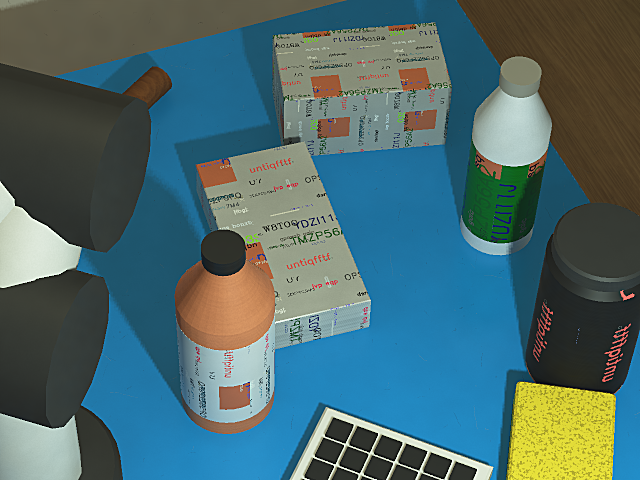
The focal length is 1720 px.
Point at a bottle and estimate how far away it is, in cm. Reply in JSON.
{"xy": [226, 337], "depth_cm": 116.9}
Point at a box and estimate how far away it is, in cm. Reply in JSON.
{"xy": [288, 239], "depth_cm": 133.5}
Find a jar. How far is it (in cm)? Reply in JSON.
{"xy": [587, 300], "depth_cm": 118.4}
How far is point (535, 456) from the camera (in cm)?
122.0
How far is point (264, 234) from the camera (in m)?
1.34
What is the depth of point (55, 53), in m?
1.78
